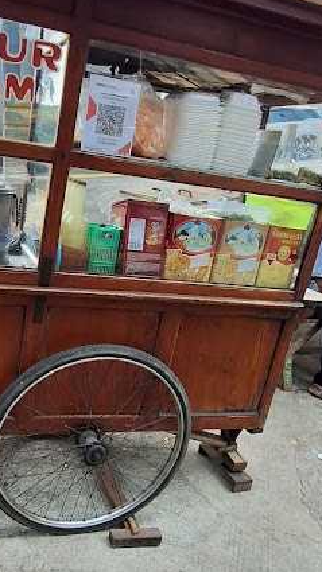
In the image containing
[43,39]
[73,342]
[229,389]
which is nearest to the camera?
[43,39]

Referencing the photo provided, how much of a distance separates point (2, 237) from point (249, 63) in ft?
3.69

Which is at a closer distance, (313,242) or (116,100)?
(116,100)

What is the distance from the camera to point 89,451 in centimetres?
227

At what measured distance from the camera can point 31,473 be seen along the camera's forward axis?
2.60 meters

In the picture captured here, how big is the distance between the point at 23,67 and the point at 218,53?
712mm

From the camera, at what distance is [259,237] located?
2.39 metres

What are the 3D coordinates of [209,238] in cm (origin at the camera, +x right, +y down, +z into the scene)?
(19, -19, 228)

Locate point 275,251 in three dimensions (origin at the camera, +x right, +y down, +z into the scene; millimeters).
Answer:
(487, -146, 2431)

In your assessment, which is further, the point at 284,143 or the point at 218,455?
the point at 218,455

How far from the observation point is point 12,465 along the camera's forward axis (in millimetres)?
2638

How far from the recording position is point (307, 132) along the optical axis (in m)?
2.55

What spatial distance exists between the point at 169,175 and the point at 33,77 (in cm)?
60

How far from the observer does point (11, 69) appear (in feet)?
5.84

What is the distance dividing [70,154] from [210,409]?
1.38 m

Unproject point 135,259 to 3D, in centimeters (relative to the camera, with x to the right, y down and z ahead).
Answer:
(-11, -10, 216)

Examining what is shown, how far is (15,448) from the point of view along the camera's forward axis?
2.74 metres

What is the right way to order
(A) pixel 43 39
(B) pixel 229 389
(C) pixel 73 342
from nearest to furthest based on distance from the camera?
1. (A) pixel 43 39
2. (C) pixel 73 342
3. (B) pixel 229 389

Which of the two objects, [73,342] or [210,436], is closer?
[73,342]

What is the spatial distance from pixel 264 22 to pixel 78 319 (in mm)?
1302

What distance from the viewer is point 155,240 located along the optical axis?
2184mm

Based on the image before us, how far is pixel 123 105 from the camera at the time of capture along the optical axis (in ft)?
6.39

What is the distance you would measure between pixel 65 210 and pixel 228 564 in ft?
5.40
